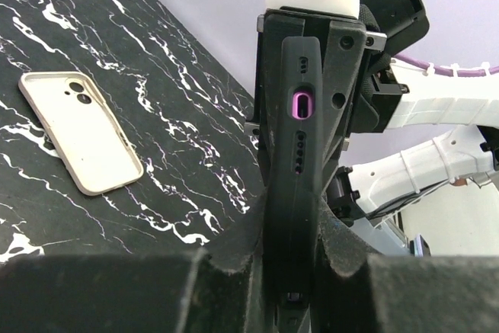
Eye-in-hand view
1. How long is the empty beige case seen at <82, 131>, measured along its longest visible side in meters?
I'd put the empty beige case seen at <82, 131> at 0.154 meters.
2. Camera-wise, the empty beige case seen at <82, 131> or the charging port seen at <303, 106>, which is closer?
It looks like the charging port is nearer.
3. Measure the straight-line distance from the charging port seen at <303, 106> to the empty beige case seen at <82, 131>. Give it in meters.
Just about 0.372 meters.
